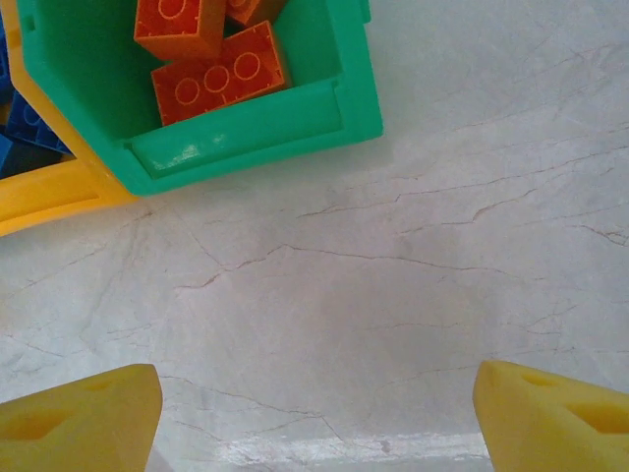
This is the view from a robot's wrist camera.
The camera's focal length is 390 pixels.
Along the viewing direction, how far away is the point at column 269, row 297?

Looks like 0.197m.

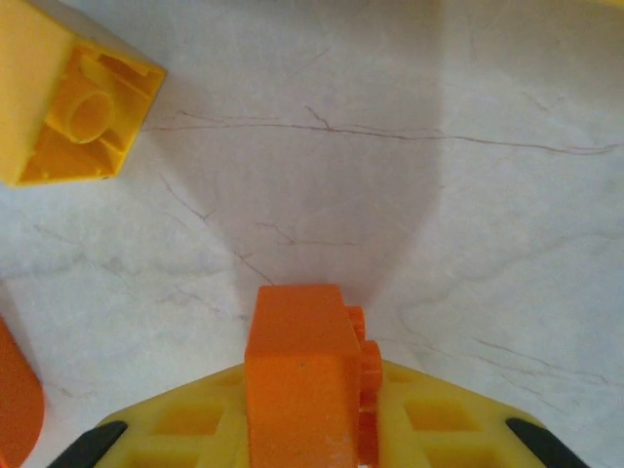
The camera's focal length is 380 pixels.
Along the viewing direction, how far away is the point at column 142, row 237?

Looks like 0.104m.

